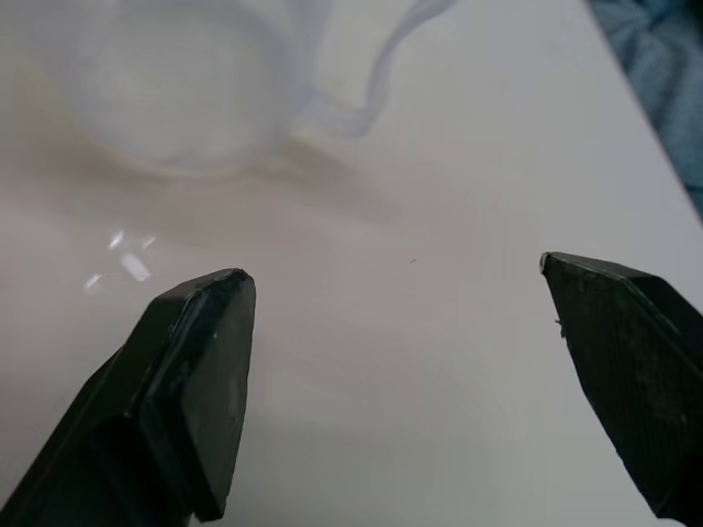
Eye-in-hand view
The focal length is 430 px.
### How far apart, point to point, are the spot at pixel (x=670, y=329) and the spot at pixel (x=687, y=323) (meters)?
Around 0.004 m.

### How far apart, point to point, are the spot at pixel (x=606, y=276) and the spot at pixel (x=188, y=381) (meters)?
Around 0.072 m.

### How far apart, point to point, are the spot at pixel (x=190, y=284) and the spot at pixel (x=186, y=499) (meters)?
Around 0.036 m.

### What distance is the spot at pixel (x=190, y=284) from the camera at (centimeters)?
Around 7.9 cm.

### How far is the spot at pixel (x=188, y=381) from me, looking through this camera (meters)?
Around 0.062 m.

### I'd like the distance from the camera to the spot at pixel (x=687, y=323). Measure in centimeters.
Around 6.4 cm.

